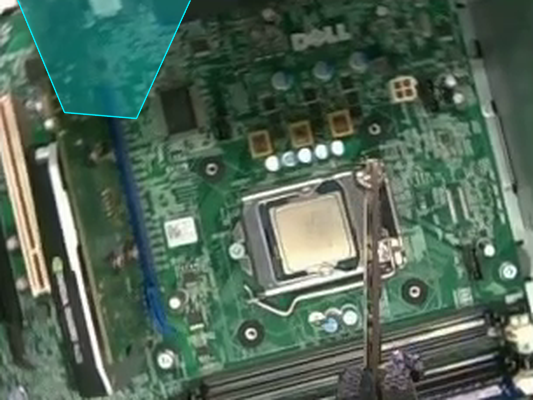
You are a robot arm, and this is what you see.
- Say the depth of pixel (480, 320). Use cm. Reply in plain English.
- 30.9 centimeters.
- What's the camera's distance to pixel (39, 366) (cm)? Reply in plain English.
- It's roughly 32.3 centimeters from the lens.
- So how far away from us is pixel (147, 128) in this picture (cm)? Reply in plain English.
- Estimated at 31.6 centimeters.
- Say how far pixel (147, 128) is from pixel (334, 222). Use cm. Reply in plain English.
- The distance is about 9.4 centimeters.
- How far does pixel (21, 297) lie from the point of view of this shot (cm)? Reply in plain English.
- Around 32.1 centimeters.
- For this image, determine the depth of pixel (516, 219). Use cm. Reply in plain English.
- Roughly 31.7 centimeters from the viewpoint.
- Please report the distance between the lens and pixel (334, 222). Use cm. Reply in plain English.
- About 30.8 centimeters.
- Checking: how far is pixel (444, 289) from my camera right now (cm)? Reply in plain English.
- 31.3 centimeters.
